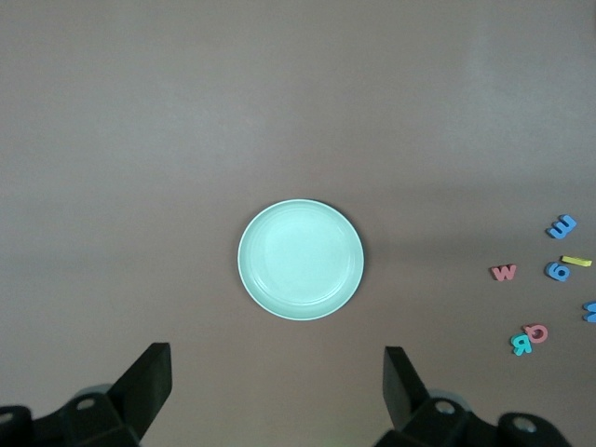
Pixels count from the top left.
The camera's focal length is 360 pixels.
Tell me whether the pale mint-green plastic plate seen at column 301, row 255 sits left of the fingers. Return a boolean. False
distance camera the pale mint-green plastic plate seen at column 301, row 255
Measure in millimeters. Number only. 592
